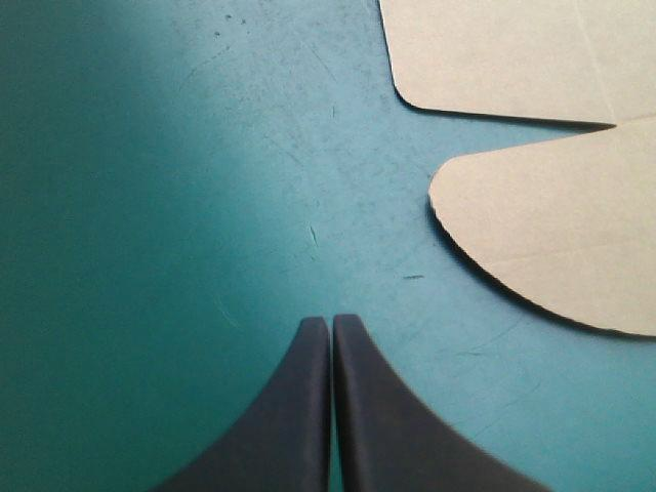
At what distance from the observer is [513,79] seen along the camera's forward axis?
0.858 ft

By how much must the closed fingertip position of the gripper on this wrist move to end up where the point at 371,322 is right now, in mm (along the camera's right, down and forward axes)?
(19, 13, 104)

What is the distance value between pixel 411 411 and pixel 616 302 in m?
0.175

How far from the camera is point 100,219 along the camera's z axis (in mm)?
260

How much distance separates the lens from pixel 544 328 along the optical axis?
0.704 feet

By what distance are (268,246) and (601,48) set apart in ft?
0.647

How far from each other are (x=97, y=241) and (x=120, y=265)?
0.019m

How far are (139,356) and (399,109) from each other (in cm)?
17.4

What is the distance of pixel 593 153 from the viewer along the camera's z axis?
0.240m

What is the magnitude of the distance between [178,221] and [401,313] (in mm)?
118

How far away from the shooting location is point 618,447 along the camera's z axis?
0.195 m

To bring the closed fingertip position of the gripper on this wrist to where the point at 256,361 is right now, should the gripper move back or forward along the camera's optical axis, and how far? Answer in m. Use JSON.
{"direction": "forward", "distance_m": 0.103}

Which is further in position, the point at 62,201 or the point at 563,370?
the point at 62,201

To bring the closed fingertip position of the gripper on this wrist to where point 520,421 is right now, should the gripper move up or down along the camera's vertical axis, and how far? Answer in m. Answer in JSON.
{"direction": "down", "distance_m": 0.048}

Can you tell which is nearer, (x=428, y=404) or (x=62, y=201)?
(x=428, y=404)

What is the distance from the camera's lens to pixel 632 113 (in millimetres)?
246

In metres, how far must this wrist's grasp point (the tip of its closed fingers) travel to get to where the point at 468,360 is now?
0.114

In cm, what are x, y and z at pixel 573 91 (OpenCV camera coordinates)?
(12.4, -6.4, 25.5)

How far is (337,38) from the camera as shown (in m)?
0.286

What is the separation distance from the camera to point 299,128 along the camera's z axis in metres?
0.266

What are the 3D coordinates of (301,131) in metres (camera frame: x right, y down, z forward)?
(-0.012, -0.047, 0.266)

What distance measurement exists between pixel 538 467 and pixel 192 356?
0.148 metres

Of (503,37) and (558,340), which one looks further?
(503,37)

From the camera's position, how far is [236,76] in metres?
0.285

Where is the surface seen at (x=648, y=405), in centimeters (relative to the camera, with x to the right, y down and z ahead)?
(12.6, 7.2, 19.9)
